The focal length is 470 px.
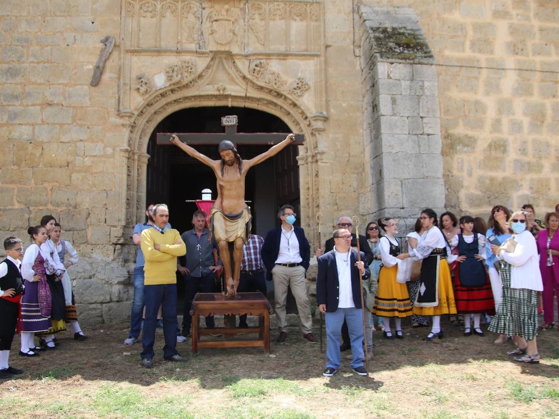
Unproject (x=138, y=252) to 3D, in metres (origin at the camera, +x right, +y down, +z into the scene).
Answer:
(-1.80, 0.54, 6.01)

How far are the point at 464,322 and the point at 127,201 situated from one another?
4.99m

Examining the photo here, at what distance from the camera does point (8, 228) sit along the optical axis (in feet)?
22.5

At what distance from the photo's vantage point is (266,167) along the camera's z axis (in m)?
11.5

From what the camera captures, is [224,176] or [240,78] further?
[240,78]

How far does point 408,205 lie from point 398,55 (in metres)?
2.31

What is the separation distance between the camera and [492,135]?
7717mm

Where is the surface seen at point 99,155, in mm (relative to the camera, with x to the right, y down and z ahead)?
(-2706, -809, 7108)

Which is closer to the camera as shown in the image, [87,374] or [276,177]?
[87,374]

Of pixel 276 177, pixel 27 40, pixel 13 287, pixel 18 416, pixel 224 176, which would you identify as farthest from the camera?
pixel 276 177

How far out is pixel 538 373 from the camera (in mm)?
4335

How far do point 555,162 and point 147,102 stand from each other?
21.8 ft

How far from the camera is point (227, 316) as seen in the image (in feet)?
17.7

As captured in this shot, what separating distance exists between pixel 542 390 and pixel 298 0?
21.1 feet

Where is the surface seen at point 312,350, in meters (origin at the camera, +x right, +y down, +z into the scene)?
(0.36, 1.54, 5.19)

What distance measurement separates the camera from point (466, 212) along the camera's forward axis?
24.7 ft

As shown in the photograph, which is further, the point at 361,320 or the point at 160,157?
the point at 160,157

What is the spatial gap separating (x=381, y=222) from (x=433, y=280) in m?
0.89

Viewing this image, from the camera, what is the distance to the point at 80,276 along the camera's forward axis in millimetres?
6869

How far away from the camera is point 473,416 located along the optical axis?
343 cm

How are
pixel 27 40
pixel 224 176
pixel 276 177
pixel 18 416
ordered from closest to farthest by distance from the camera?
pixel 18 416 → pixel 224 176 → pixel 27 40 → pixel 276 177

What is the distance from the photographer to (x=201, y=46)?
742cm

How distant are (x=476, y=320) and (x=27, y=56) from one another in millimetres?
7331
